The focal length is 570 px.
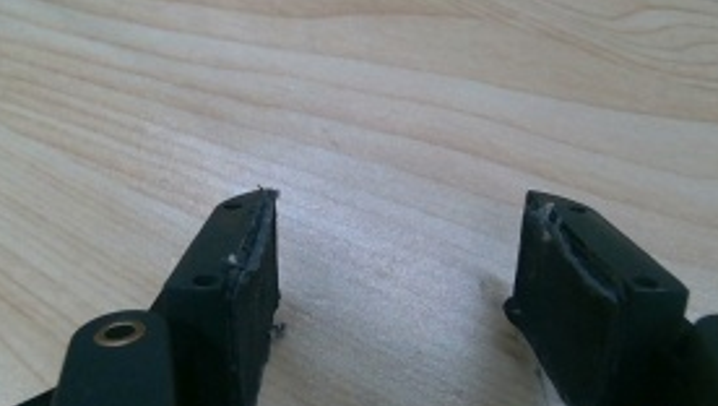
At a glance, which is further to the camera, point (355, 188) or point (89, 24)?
point (89, 24)

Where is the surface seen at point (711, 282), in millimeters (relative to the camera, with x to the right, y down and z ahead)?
(72, 16, 114)

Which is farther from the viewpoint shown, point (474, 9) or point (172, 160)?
point (474, 9)

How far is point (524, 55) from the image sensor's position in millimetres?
146

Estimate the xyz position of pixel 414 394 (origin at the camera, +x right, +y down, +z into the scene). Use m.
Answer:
(0.010, 0.035, 0.103)

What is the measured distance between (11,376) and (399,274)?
0.252 ft

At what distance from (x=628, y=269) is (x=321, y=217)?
0.212 ft

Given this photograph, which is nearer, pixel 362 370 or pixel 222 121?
pixel 362 370

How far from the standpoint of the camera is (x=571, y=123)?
0.441 ft

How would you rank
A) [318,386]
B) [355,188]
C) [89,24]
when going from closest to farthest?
[318,386]
[355,188]
[89,24]

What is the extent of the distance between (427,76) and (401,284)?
0.06m

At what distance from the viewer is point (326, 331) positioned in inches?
4.27

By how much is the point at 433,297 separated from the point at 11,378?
8.2cm

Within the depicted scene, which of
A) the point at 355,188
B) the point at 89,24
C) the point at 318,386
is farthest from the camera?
the point at 89,24

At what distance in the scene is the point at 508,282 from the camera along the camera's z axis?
0.11m

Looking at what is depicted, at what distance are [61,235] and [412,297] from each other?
76 millimetres

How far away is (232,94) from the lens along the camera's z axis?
13.9cm

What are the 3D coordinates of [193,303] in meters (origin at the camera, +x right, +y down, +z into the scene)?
(-0.021, 0.013, 0.070)

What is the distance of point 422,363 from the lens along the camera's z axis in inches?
4.15

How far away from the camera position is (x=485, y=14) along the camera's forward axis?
0.15 metres

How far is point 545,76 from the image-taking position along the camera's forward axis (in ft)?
0.47

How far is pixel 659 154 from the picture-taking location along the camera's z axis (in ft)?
0.43
